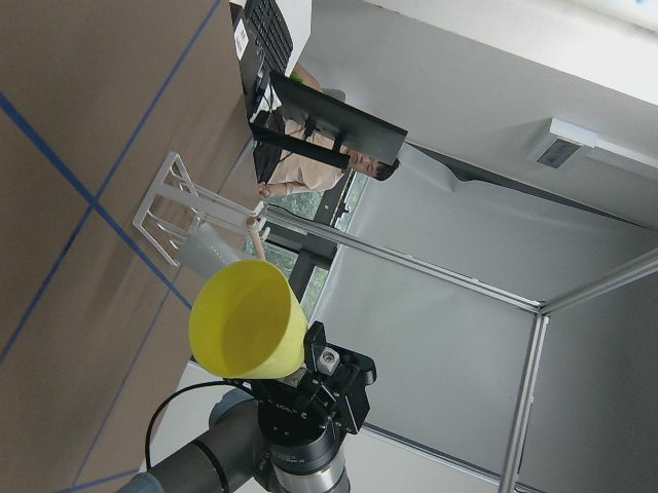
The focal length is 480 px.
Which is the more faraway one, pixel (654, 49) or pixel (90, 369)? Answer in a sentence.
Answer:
Pixel (654, 49) lies farther out.
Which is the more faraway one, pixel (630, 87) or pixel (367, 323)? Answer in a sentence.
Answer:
Pixel (367, 323) lies farther out.
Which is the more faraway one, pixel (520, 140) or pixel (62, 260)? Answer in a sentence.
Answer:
Pixel (520, 140) lies farther out.
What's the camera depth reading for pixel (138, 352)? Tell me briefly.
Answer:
Approximately 0.93 metres.
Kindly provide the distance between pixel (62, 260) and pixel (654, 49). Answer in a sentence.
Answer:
The distance is about 2.64 metres.
